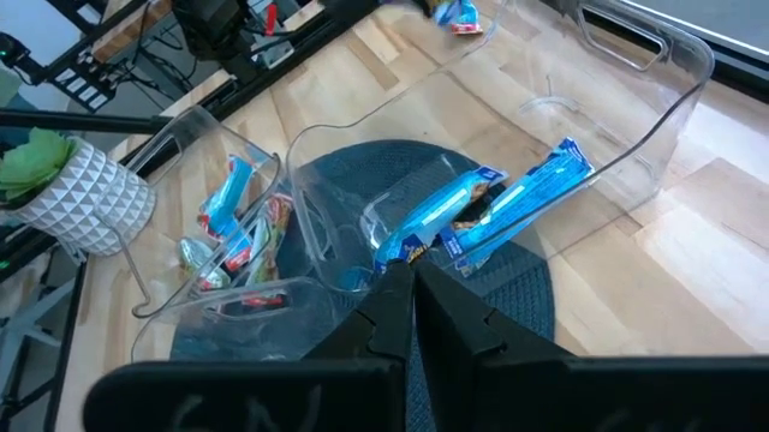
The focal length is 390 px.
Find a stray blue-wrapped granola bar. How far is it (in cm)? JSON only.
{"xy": [541, 187], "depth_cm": 29.6}
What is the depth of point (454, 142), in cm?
39.6
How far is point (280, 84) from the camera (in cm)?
62.4
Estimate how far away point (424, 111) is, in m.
0.442
